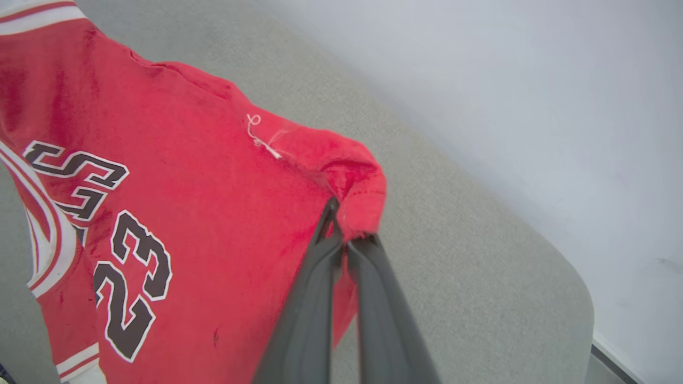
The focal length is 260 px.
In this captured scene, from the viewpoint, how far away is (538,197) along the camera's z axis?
0.498 meters

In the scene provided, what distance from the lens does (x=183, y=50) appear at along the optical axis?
350 mm

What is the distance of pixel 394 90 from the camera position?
0.540m

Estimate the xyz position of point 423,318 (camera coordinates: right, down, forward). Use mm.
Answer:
(93, 145, 290)

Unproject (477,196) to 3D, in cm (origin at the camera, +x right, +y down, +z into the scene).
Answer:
(20.4, 1.0, 38.8)

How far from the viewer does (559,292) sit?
363mm

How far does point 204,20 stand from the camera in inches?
15.17

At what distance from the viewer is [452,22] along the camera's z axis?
396 millimetres

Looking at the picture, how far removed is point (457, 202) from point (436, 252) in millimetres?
86

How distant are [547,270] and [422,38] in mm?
414

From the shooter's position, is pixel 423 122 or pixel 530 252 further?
pixel 423 122

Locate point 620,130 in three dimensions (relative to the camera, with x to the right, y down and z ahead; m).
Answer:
(0.399, -0.083, 0.353)

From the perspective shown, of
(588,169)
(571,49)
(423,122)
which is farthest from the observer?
(423,122)

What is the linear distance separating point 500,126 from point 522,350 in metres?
0.347

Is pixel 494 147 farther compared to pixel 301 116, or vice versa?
pixel 494 147

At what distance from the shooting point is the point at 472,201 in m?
0.380

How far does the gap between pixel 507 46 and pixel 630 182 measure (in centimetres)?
28.8

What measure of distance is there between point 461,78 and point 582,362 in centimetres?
45.6

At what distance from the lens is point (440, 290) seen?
30.7 centimetres

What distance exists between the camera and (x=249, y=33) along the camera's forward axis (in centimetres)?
40.0

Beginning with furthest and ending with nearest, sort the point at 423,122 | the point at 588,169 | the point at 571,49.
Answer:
1. the point at 423,122
2. the point at 588,169
3. the point at 571,49

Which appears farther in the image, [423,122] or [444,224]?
[423,122]

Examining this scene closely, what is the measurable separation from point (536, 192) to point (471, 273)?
287 millimetres
